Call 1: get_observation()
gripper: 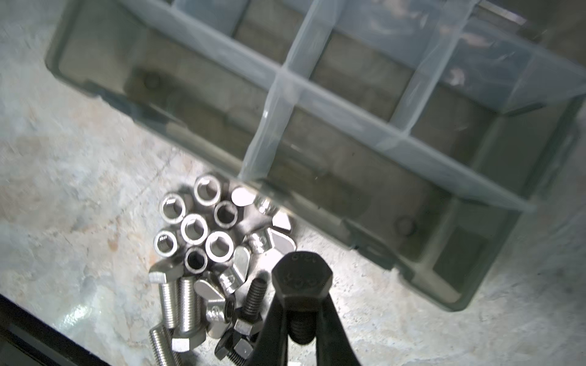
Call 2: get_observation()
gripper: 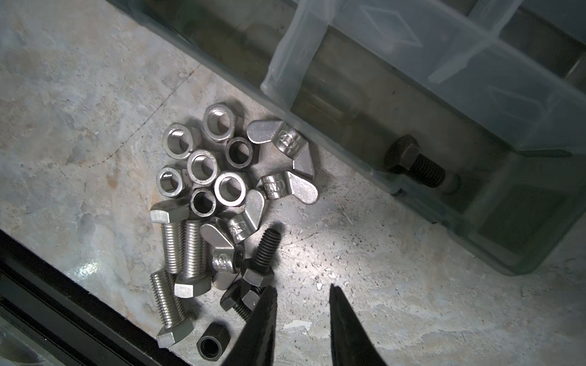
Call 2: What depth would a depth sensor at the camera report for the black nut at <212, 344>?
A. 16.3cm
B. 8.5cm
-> A. 16.3cm
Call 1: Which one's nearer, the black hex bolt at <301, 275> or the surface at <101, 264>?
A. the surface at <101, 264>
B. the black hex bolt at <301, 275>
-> B. the black hex bolt at <301, 275>
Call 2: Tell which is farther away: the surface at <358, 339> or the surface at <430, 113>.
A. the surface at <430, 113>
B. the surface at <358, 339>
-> A. the surface at <430, 113>
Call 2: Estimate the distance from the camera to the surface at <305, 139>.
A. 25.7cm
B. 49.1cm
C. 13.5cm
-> C. 13.5cm
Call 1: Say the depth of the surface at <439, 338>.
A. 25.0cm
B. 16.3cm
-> B. 16.3cm
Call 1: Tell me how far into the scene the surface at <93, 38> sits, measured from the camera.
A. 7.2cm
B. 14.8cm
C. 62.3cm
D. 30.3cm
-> B. 14.8cm
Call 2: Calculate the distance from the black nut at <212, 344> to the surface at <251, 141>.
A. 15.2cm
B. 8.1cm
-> A. 15.2cm
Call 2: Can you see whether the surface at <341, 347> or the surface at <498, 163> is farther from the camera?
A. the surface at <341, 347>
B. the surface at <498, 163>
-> B. the surface at <498, 163>
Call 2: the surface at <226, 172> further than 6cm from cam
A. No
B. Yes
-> B. Yes
